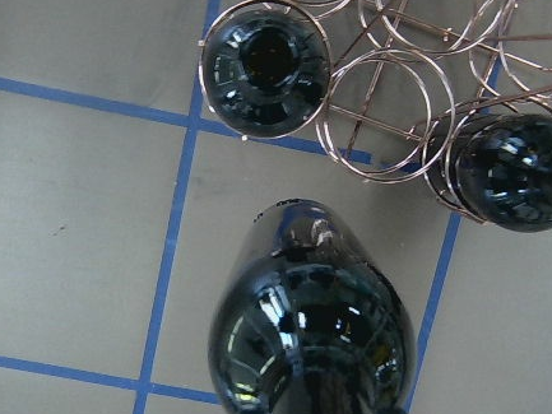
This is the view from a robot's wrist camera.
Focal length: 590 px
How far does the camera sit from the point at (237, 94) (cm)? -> Its depth is about 32.0 cm.
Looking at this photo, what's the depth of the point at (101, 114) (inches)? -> Somewhere near 19.3 in.
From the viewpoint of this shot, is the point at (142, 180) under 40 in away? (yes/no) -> yes
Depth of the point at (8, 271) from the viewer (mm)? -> Somewhere near 509 mm.
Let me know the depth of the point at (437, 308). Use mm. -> Approximately 523 mm.
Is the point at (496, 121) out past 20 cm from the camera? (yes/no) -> yes
